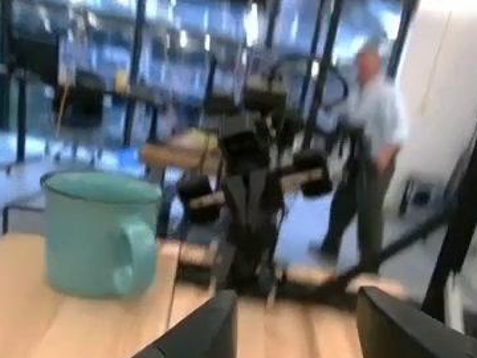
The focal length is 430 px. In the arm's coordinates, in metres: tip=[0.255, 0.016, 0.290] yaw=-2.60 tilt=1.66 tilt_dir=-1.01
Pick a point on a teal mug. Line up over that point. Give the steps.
Teal mug: pixel (102, 203)
Spot straight below the gripper: below the picture
Error right in the picture ≈ -0.134 m
Error up in the picture ≈ 0.258 m
Picture right, in the arm's axes = (cos(yaw), sin(yaw)) = (cos(-2.60), sin(-2.60)) = (-0.857, -0.516)
Picture up, in the arm's axes = (-sin(yaw), cos(yaw)) = (0.516, -0.857)
Move = error right × picture right + error up × picture up = -0.134 × (-0.857, -0.516) + 0.258 × (0.516, -0.857) = (0.248, -0.152) m
Target = tip + move = (0.255, 0.016) + (0.248, -0.152) = (0.503, -0.136) m
Length of the move = √(0.248² + (-0.152)²) = 0.291 m
Lined up before moving (within 0.02 m)? 0.291 ≥ 0.02, so no
